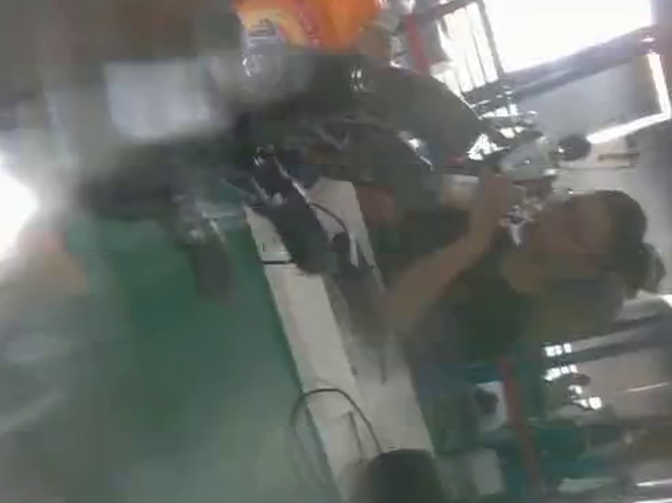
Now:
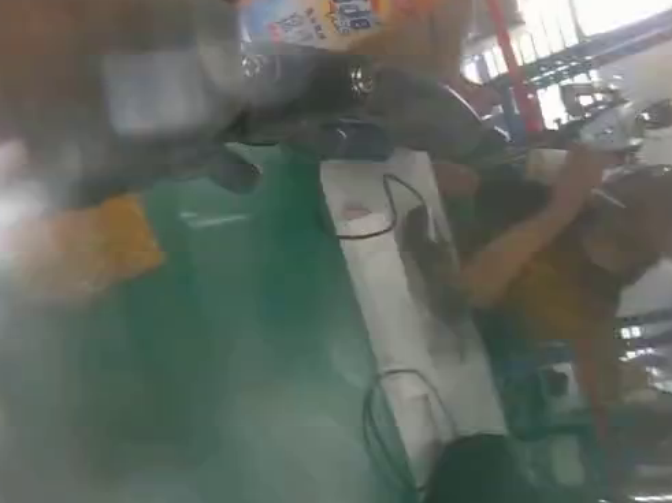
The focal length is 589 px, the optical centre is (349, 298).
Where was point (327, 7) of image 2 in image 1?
hidden
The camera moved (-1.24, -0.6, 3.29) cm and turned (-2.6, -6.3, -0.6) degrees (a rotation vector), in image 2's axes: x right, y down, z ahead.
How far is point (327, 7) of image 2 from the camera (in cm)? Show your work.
In image 1: hidden, so can't triangulate
Depth ~ 53.1 cm
